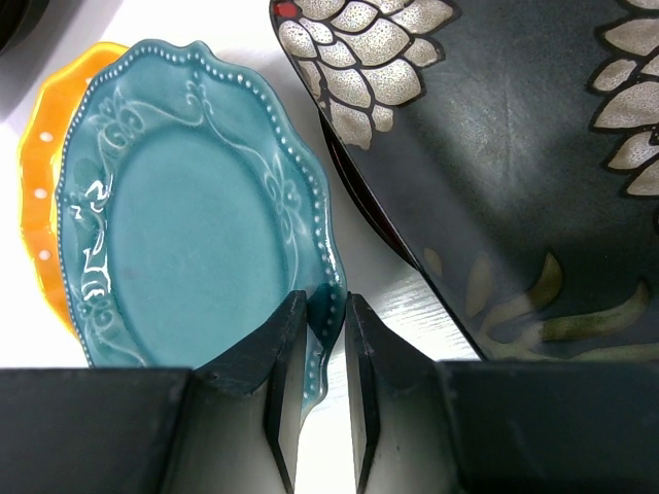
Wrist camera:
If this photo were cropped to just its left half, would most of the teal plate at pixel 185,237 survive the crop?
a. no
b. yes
b
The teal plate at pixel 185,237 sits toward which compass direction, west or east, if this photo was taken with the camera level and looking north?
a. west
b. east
a
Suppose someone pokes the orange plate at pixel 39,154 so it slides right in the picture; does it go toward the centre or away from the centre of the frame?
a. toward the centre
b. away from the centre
a
